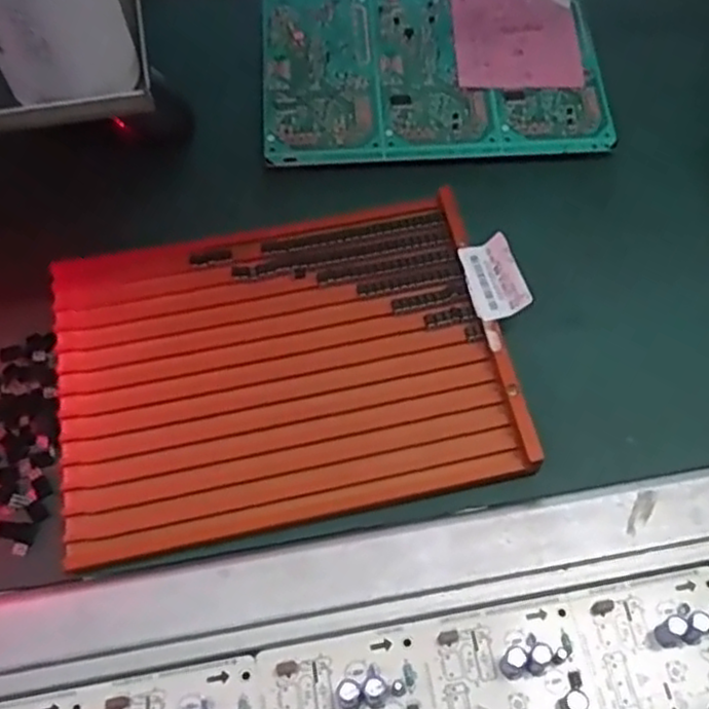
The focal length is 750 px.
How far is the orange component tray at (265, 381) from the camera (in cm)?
41.2
